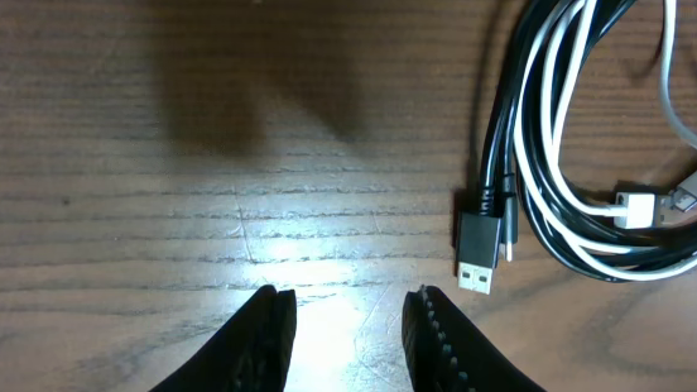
What's the left-right separation from the fingertips to the black plug at (479, 247)? No need to be exact.
5 centimetres to the right
Given the gripper's current pointing direction, how far ahead of the fingertips is the black plug at (479, 247)? No need to be exact.
5 centimetres
